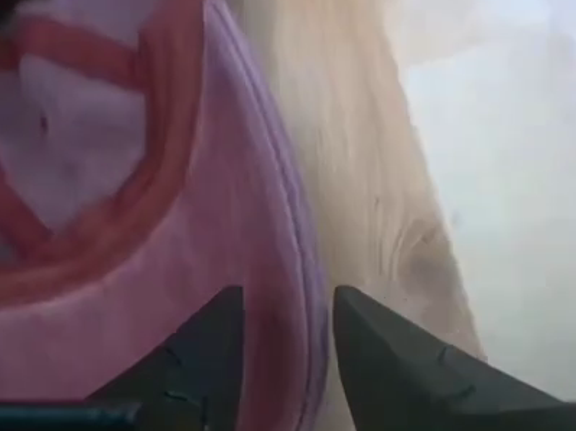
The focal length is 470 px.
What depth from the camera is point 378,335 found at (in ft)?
0.263

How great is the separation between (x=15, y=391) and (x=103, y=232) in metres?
0.053

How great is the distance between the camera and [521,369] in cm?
10.8

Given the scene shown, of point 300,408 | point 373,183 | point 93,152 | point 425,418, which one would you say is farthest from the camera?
point 93,152

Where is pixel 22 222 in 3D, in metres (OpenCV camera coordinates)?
(-0.091, 0.002, 0.152)

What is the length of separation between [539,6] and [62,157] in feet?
0.514

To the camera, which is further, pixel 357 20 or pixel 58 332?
pixel 357 20

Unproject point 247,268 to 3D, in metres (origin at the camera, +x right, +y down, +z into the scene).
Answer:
(-0.011, 0.015, 0.129)

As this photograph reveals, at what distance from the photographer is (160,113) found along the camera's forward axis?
0.150 meters

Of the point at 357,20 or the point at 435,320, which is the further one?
the point at 357,20

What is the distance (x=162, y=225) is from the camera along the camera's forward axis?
14.0 cm

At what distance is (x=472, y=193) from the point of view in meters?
0.126

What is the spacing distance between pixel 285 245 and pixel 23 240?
0.090 m

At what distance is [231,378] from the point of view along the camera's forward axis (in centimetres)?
7.9

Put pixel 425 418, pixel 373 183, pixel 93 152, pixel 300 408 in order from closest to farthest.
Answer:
pixel 425 418 < pixel 300 408 < pixel 373 183 < pixel 93 152

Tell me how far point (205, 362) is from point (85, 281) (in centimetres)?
8.8

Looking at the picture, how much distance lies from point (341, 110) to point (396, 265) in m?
0.052

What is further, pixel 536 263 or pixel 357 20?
pixel 357 20

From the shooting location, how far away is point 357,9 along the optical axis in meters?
0.159

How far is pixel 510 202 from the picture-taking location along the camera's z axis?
12.3 centimetres

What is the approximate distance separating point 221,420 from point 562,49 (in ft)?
0.431

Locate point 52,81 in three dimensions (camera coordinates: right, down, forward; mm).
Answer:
(-84, -48, 161)

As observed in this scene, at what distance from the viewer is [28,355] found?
0.131m
